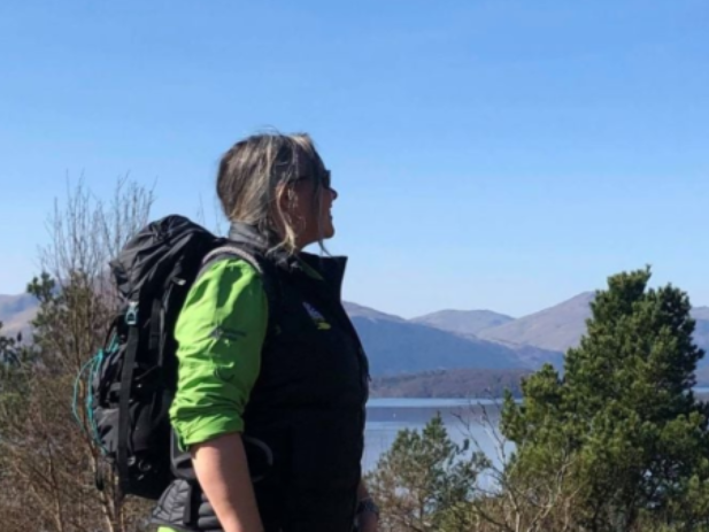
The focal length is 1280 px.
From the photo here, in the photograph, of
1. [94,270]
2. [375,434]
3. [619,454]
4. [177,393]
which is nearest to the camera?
[177,393]

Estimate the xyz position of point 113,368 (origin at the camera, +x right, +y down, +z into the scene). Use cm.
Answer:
(-32, 14, 177)

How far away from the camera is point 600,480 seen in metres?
16.3

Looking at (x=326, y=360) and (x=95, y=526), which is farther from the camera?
(x=95, y=526)

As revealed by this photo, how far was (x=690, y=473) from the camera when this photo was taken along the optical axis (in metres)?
16.9

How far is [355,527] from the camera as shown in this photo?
1827mm

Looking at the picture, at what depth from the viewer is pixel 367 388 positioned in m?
1.76

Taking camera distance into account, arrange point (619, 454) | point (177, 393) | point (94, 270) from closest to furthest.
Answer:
1. point (177, 393)
2. point (94, 270)
3. point (619, 454)

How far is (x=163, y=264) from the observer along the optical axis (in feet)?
5.44

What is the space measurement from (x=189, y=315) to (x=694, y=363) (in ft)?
57.2

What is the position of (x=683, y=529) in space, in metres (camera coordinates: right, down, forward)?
(4.32, 3.47, 16.46)

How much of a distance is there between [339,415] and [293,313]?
0.51 ft

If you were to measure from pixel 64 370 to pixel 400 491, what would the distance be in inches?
175

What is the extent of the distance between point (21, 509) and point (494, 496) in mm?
4008

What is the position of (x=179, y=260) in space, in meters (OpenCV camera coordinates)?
(-0.21, -0.01, 1.65)

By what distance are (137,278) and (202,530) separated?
328 mm

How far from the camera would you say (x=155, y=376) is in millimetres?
1653

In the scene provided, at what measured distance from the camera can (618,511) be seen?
1722 centimetres

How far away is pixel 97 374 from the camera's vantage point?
1.83 metres

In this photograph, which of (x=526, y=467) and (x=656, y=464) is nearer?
(x=526, y=467)

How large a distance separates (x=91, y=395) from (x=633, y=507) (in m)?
16.1

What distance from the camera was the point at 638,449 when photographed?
54.2 ft

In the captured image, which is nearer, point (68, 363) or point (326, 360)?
point (326, 360)
